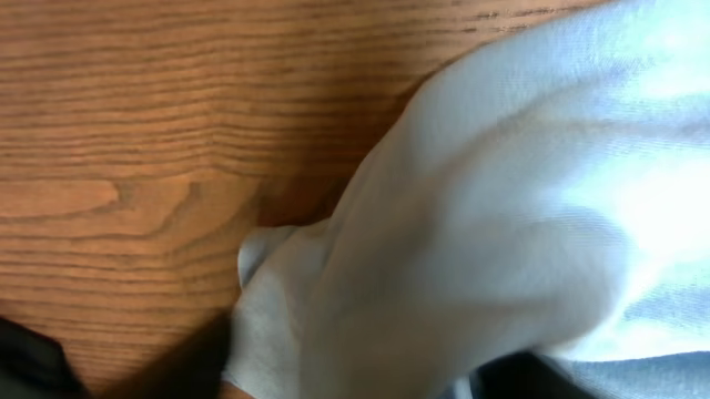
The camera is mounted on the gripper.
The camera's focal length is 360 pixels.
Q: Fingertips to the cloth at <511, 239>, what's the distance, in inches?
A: Close to 1.9in.
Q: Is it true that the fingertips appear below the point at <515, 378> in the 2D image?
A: No.
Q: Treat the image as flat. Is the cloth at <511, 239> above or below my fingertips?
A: The cloth at <511, 239> appears above the fingertips in the image.
